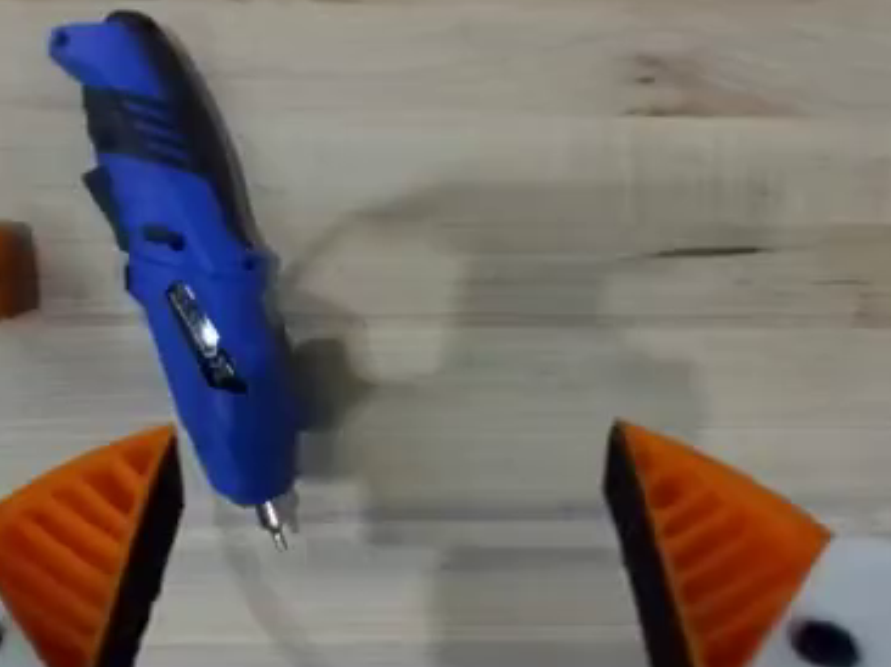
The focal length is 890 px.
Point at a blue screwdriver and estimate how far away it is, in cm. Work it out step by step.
Pixel: (164, 186)
Opposite edges: (140, 301), (264, 250)
Apparent span = √((264 - 140)² + (301 - 250)²) = 134 px
True span ≈ 5.3 cm
Depth = focal length × true span / apparent span = 890 × 5.3 / 134 = 35.2 cm
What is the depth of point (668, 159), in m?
0.39
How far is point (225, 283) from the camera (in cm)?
35.1
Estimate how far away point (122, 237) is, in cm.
35.4
